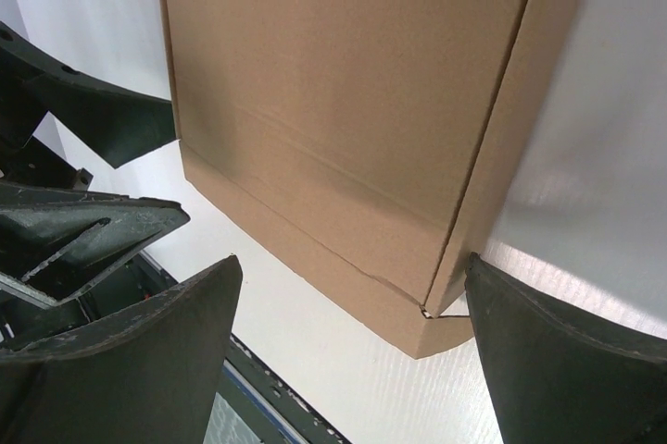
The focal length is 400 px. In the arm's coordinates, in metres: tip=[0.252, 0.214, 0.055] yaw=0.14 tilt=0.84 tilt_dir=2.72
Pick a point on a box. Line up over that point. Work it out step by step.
Box: at (349, 119)
Going straight down, the gripper lands at: (372, 255)
Offset right in the image ~ -0.014 m
Offset up in the image ~ 0.050 m
Image right, in the arm's axes = (cos(yaw), sin(yaw)) = (cos(0.14), sin(0.14)) = (0.990, 0.140)
Image up, in the arm's axes = (-sin(yaw), cos(yaw)) = (-0.140, 0.990)
Move = offset right * image right + offset up * image up = -0.014 * (0.990, 0.140) + 0.050 * (-0.140, 0.990) = (-0.021, 0.048) m
Goal = tip + move = (0.252, 0.214) + (-0.021, 0.048) = (0.231, 0.262) m
Length of the move = sqrt((-0.021)**2 + 0.048**2) = 0.052 m
Lined up to begin with (within 0.02 m)? 0.052 >= 0.02, so no
